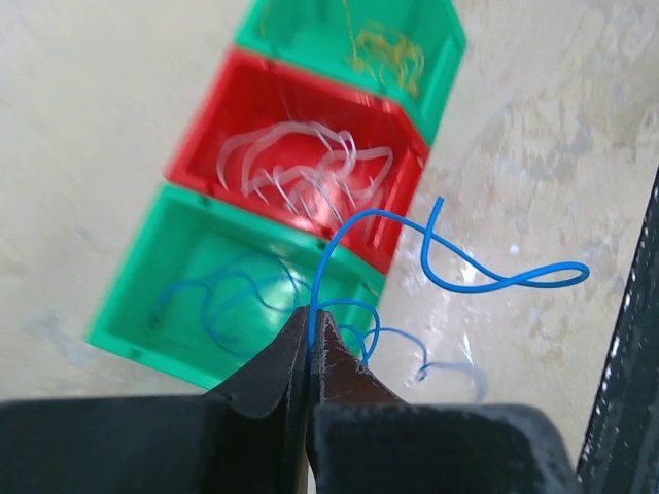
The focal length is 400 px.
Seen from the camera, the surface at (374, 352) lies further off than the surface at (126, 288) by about 7.5cm.
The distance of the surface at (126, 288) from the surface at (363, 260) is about 16.7cm.
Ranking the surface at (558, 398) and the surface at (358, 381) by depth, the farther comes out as the surface at (558, 398).
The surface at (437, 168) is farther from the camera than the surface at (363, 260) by 8.2cm.
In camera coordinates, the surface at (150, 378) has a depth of 33.2cm.
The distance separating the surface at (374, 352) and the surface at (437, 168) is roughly 18.2cm.
